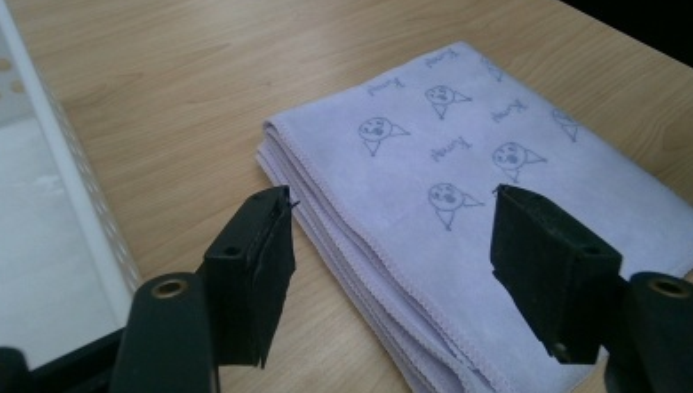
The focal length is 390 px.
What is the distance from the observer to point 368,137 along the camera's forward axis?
222 millimetres

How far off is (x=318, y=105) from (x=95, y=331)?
16.0 centimetres

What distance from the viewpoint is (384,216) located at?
0.191 metres

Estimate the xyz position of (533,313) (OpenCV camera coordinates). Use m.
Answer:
(0.039, 0.025, 0.080)

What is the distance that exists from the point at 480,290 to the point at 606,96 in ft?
0.732

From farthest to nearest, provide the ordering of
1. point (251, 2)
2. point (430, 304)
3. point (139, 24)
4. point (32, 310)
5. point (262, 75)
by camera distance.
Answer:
point (251, 2) > point (139, 24) > point (262, 75) > point (32, 310) > point (430, 304)

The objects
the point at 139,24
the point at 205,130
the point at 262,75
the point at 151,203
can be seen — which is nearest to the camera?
the point at 151,203

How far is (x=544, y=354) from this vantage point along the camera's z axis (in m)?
0.156

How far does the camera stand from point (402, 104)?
0.237 metres

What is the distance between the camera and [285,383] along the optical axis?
0.169m

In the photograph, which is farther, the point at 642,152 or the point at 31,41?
the point at 31,41

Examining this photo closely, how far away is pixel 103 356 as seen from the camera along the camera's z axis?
6.2 cm

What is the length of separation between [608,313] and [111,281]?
11.9cm

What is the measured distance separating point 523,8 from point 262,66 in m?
0.263

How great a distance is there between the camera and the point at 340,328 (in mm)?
184

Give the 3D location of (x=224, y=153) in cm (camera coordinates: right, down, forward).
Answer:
(-7.7, -2.7, 24.5)

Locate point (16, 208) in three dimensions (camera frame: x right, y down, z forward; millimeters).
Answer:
(-182, 7, 214)

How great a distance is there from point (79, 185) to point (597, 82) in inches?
13.80

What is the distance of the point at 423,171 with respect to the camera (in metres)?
0.209

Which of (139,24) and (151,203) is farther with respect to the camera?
(139,24)

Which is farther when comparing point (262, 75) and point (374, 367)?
point (262, 75)

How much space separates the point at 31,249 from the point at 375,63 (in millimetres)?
253

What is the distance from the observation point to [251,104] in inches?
10.78
